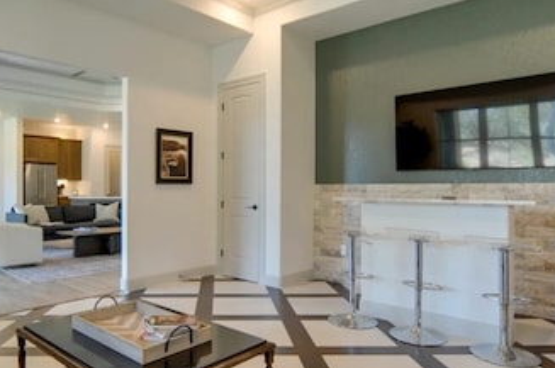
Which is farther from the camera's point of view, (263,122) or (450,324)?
(263,122)

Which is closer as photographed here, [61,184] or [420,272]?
[420,272]

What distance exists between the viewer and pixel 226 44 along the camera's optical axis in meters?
5.26

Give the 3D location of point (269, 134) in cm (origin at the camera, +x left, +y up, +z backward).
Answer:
(14, 57, -491)

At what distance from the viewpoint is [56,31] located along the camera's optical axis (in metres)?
3.78

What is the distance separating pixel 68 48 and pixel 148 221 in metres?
2.00

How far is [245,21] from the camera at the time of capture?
16.0ft

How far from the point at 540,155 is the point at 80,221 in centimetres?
760

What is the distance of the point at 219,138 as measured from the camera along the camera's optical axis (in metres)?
5.36

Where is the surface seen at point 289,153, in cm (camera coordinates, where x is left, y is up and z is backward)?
(-9, 35, -495)

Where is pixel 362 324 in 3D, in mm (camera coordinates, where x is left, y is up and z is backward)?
(-654, -1149, -3577)

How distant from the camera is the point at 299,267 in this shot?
5065 millimetres

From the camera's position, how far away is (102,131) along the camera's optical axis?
10.8m

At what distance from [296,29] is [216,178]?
203cm

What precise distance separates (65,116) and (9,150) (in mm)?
1520

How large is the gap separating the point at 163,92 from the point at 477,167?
11.1 feet

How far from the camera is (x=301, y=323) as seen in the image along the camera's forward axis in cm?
362

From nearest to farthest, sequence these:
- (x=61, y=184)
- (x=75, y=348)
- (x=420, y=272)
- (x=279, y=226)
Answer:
(x=75, y=348) → (x=420, y=272) → (x=279, y=226) → (x=61, y=184)

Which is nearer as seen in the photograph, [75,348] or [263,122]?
[75,348]

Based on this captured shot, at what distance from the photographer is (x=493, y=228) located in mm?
3349

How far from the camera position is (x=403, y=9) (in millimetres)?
4553

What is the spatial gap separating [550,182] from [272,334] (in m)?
2.74

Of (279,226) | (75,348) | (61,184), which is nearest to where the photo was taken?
(75,348)
